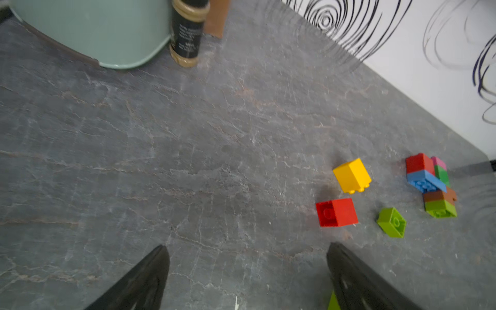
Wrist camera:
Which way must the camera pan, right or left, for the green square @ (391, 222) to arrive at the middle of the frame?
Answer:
Right.
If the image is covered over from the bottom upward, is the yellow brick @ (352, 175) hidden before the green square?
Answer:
No.
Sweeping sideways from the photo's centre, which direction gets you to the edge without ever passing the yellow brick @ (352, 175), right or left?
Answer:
Left.
